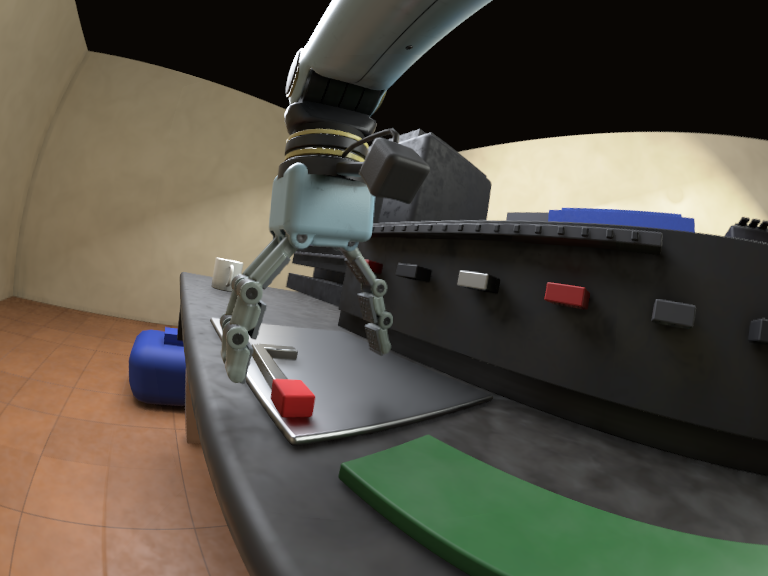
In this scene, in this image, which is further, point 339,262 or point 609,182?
point 609,182

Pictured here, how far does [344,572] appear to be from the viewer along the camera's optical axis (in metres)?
0.07

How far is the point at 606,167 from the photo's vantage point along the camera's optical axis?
1905 mm

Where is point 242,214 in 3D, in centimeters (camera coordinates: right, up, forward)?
(-148.1, 76.9, 281.1)

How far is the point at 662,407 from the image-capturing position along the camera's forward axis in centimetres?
18.5

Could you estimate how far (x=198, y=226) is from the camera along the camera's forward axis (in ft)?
8.31

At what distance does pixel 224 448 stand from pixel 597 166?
2912 millimetres

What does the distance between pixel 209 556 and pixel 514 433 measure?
0.89m

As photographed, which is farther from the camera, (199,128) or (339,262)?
(199,128)

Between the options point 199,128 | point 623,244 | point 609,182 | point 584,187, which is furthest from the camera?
point 199,128

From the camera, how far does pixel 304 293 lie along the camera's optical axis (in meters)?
1.34

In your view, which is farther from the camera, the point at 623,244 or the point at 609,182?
the point at 609,182

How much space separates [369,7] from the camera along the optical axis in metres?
0.10

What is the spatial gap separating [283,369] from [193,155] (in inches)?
121.98

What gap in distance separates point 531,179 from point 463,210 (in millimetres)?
1730

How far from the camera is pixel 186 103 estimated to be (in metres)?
2.16

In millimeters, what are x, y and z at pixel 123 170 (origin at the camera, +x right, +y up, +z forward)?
(-2493, 1125, 1914)

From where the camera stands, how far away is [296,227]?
17.9 cm

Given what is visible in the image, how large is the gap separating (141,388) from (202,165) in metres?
2.32

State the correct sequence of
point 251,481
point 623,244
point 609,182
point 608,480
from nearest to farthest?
point 251,481 → point 608,480 → point 623,244 → point 609,182

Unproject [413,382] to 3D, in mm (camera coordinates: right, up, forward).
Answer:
(34, -109, 331)

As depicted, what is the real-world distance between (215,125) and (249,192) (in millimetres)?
849

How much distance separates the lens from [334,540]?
0.09 m
